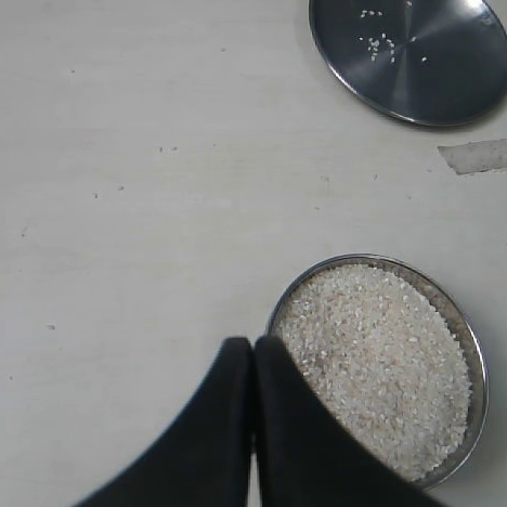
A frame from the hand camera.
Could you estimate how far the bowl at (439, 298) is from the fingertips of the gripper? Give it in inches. 10.4 inches.
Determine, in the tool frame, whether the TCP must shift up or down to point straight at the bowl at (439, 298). Down.
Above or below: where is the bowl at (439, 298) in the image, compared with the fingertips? Above.
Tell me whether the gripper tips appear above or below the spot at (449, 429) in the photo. Above.
